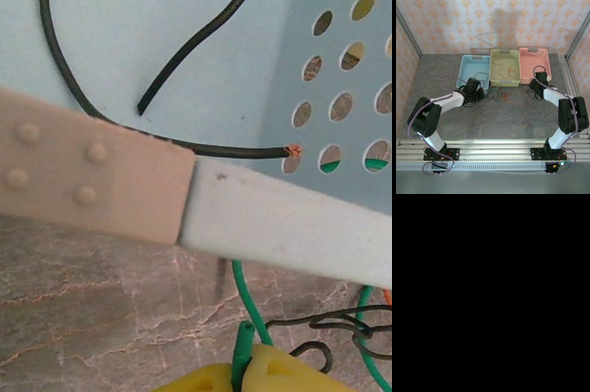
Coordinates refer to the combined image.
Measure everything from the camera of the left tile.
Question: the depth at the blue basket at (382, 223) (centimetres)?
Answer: Roughly 6.2 centimetres.

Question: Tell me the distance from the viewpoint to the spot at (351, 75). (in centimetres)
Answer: Roughly 11.7 centimetres.

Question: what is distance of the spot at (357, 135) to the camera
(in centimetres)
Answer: Roughly 10.9 centimetres.

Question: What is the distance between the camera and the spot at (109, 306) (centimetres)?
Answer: Roughly 13.1 centimetres.

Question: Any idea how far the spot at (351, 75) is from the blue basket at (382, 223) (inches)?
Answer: Roughly 2.7 inches.

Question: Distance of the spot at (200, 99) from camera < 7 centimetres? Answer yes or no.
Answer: No.

